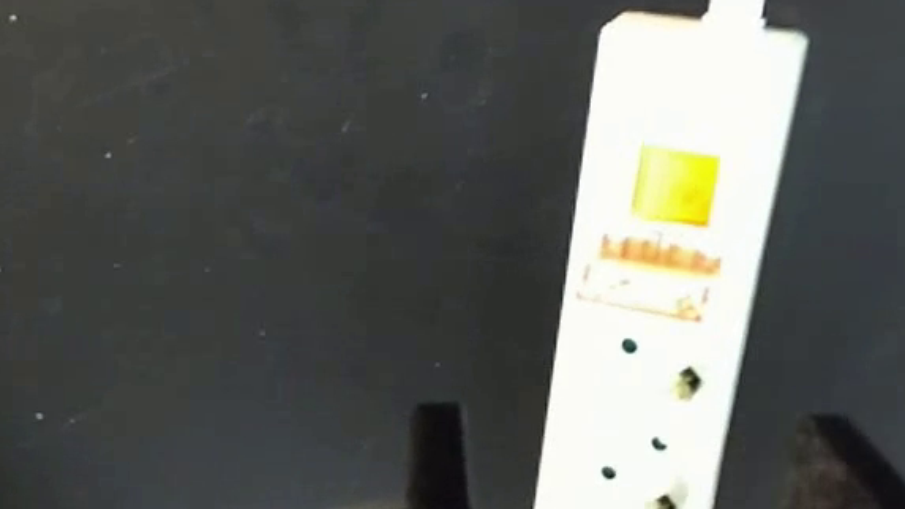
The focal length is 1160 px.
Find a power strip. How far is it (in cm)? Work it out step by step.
Position in the image: (694, 76)
Opposite edges: (574, 221), (761, 259)
Size in the image = sqrt((761 - 574)**2 + (259 - 221)**2) = 191 px
Real size ~ 5.6 cm
Depth = focal length * real size / size in the image = 1160 * 5.6 / 191 = 34.0 cm
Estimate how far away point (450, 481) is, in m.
0.144
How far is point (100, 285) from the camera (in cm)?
43.7
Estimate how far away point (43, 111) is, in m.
0.419
